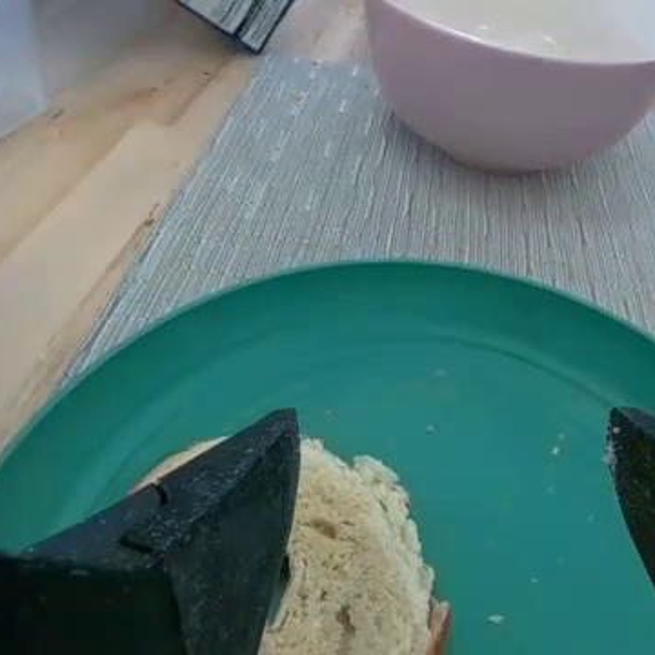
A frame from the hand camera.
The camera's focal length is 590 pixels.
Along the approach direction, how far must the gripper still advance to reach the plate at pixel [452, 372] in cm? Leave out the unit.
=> 11.9
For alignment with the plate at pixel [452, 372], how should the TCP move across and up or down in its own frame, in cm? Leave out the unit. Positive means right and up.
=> 0.9, -3.9
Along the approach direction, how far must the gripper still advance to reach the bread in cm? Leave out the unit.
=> 2.3
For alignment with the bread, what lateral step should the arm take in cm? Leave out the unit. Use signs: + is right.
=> -2.2
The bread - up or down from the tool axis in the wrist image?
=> down
